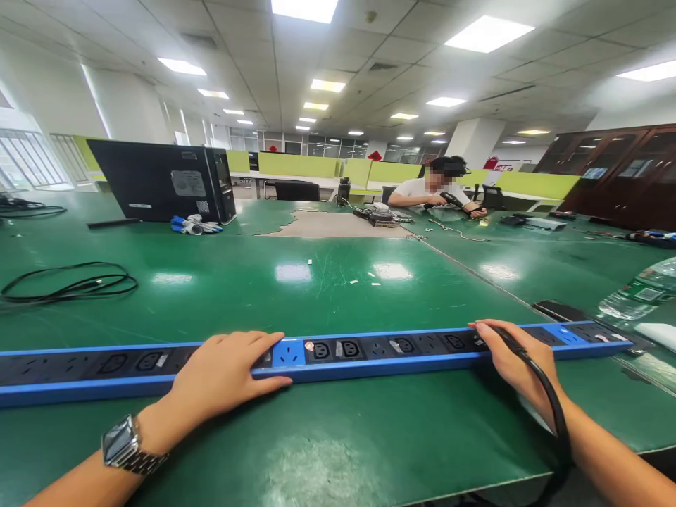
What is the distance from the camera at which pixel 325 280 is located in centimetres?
56.2

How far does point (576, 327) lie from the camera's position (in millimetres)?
443

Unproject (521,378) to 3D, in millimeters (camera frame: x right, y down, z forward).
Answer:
(226, 206, 287)

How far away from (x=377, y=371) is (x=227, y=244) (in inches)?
25.87

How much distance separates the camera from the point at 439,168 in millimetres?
1672

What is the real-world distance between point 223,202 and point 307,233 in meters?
0.378

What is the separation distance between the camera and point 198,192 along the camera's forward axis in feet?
2.769

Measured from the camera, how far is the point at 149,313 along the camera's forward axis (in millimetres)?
386

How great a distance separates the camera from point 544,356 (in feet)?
0.985

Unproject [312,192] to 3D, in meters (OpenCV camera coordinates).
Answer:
(-0.248, -0.753, 2.066)

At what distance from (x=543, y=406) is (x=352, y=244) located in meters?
0.664

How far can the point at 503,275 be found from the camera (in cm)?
74.3

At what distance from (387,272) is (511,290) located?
34.1 centimetres

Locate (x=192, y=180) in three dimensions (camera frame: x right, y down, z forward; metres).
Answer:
(-0.554, -0.363, 0.803)

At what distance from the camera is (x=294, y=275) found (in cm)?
56.9

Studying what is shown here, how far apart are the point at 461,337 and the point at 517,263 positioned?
2.247 feet

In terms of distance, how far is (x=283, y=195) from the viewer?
6.578 feet

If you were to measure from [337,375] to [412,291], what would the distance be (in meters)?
0.342
